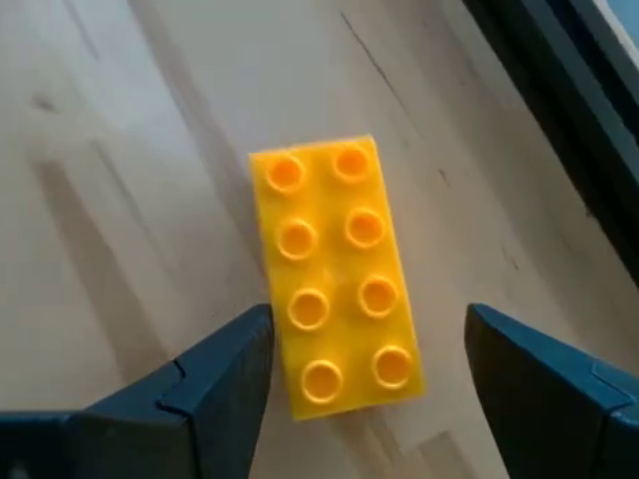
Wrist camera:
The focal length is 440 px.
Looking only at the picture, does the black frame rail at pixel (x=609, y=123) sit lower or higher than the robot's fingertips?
Higher
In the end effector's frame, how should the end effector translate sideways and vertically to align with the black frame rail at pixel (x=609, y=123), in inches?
Right 2.7 inches, up 1.8 inches
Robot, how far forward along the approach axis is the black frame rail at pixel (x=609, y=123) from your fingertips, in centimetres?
Approximately 3.5 centimetres
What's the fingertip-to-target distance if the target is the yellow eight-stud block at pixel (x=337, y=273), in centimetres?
Approximately 1.8 centimetres
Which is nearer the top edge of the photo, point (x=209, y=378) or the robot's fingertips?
The robot's fingertips
